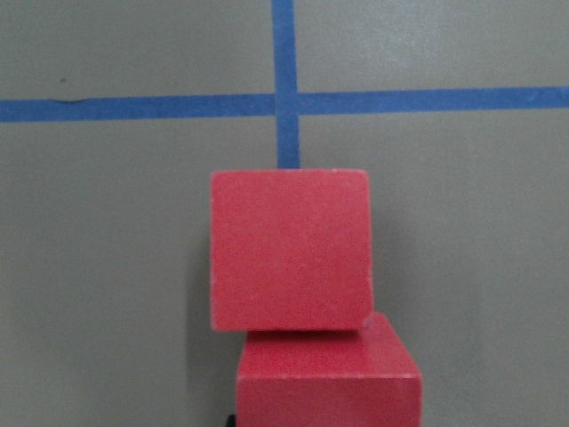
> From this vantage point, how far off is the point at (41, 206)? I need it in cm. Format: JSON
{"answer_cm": 17.9}
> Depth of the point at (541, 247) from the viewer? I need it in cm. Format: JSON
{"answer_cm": 18.0}
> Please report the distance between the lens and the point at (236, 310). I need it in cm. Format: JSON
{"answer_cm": 12.7}
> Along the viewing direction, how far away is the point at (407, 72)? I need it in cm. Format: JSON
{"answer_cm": 18.5}
